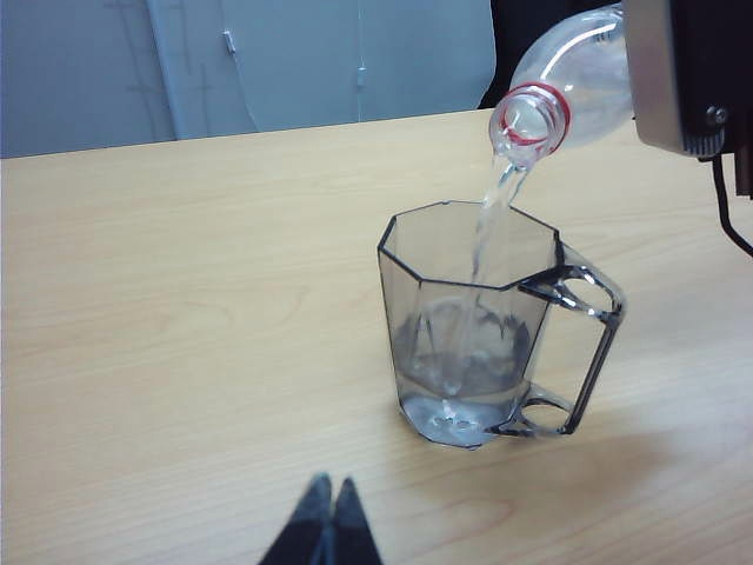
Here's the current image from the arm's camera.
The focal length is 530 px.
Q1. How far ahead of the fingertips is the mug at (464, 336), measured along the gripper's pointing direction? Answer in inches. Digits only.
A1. 4.8

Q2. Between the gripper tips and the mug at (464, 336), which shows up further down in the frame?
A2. the gripper tips

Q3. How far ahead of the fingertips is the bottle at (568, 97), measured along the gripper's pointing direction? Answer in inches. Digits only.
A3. 7.1

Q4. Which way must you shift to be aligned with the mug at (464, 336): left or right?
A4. right

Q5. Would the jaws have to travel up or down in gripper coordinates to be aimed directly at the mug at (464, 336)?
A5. down

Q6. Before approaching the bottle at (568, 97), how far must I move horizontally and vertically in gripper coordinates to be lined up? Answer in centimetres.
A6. 8.7 right, then 3.7 up

